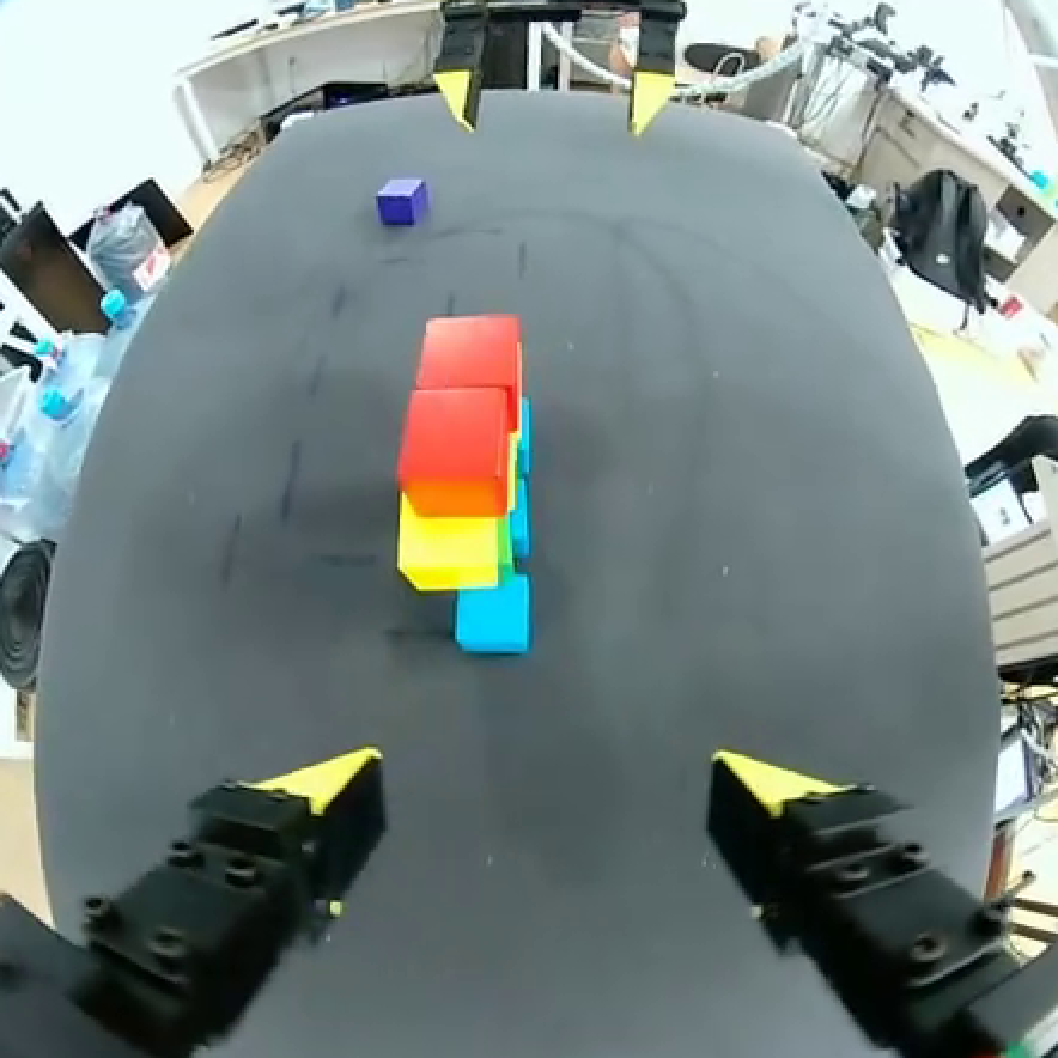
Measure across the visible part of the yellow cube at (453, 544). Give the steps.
Physical size ≈ 3.3 cm
Edge pixels: (398, 542), (498, 546)
Apparent size = sqrt((498 - 398)^2 + (546 - 542)^2) = 100 px
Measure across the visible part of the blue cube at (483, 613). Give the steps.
Physical size ≈ 3.1 cm
Edge pixels: (455, 613), (527, 613)
Apparent size = 527 - 455 = 72 px
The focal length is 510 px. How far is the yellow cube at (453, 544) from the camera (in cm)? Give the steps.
Distance = focal length * physical size / apparent size = 510 * 3.3 / 100 = 16.8 cm
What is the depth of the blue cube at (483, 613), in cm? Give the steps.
Distance = focal length * physical size / apparent size = 510 * 3.1 / 72 = 22.0 cm
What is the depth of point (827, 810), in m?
0.069
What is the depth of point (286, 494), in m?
0.259
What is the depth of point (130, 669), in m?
0.227
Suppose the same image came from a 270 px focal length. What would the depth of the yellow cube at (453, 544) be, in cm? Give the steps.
Distance = focal length * physical size / apparent size = 270 * 3.3 / 100 = 8.9 cm
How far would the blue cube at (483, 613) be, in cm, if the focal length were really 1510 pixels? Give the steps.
Distance = focal length * physical size / apparent size = 1510 * 3.1 / 72 = 65.0 cm
